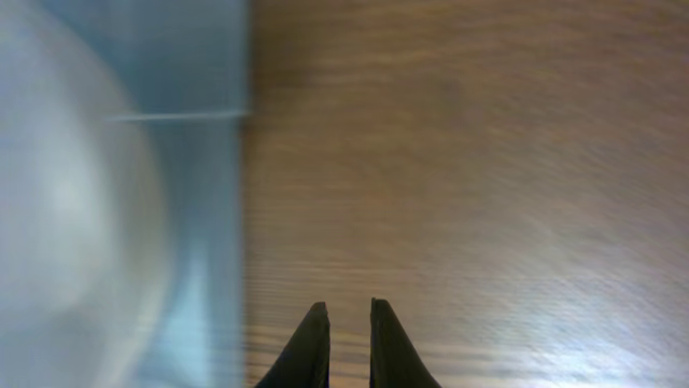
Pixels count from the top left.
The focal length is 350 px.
i need the depth for pixel (234, 116)
(in mm)
189
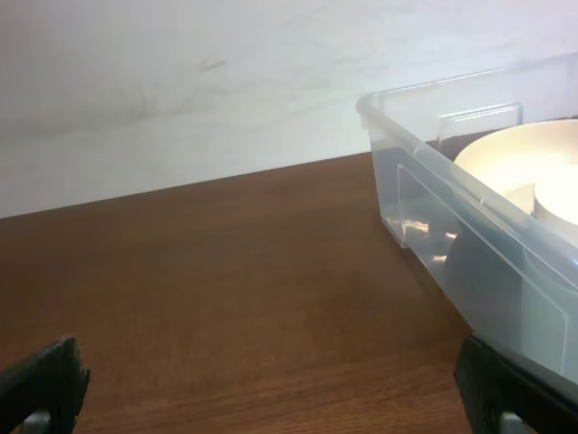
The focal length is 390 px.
i need the depth for pixel (307, 415)
(in mm)
263
